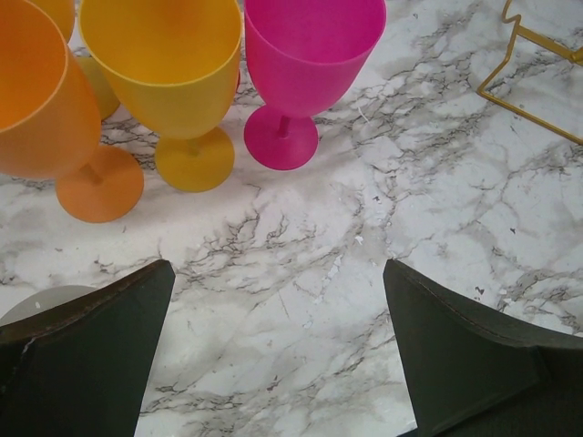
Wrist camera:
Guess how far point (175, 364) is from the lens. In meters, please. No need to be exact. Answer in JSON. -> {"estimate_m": 0.30}
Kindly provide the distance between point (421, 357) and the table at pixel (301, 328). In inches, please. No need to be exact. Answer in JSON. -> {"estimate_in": 9}
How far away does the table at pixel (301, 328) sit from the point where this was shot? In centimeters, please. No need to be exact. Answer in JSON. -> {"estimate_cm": 32}
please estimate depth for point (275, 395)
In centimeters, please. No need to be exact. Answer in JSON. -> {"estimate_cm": 30}
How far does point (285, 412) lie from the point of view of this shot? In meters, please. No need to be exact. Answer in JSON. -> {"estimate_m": 0.30}
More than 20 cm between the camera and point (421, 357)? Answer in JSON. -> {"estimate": false}
